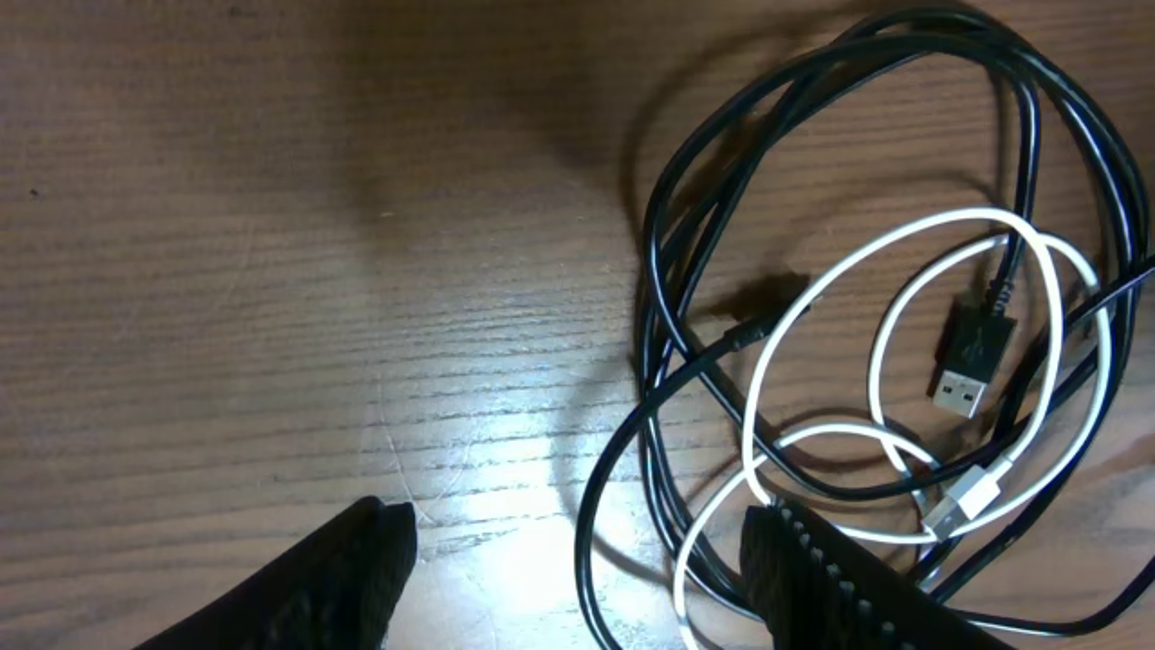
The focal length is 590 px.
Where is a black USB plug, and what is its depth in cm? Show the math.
Position in the image: (980, 333)
Edge pixels: (955, 413), (986, 313)
Apparent span = sqrt((986 - 955)**2 + (413 - 313)**2) = 105 px
True span ~ 3.5 cm
Distance = focal length * true span / apparent span = 590 * 3.5 / 105 = 19.7 cm
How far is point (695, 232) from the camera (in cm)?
16.1
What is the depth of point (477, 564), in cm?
18.3
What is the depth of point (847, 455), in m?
0.195
